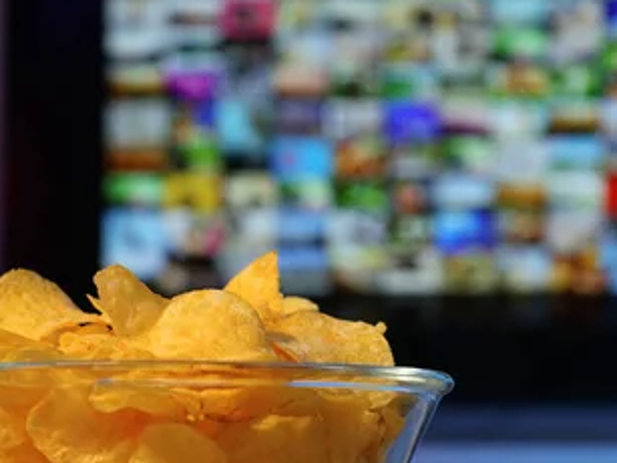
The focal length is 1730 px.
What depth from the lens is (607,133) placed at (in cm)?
238

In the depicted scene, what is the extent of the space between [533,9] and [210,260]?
573 millimetres

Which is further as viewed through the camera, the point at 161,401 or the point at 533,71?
the point at 533,71

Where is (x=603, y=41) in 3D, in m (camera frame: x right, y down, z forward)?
(0.41, -0.26, 2.40)

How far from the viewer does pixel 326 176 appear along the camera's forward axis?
242 centimetres

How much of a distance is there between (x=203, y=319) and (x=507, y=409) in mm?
1785

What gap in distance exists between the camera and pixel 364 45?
7.99 feet

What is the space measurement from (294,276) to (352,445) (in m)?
1.74

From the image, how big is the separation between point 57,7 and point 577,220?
800 millimetres

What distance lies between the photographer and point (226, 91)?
2.45 m

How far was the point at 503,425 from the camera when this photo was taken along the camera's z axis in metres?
2.49

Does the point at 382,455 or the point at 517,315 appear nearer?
the point at 382,455

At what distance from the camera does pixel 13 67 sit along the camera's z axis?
8.18 feet

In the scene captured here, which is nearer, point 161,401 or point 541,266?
point 161,401

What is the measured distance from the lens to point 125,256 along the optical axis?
2.45 meters

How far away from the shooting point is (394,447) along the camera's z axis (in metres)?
0.69

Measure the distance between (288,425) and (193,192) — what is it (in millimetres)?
1807

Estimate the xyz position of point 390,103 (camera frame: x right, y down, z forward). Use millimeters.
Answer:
(115, -178, 2417)

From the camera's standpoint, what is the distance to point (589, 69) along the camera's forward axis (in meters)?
2.39

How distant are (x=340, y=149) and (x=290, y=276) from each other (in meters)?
0.19

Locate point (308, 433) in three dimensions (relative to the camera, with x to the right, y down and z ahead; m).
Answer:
(0.00, 0.08, 0.65)
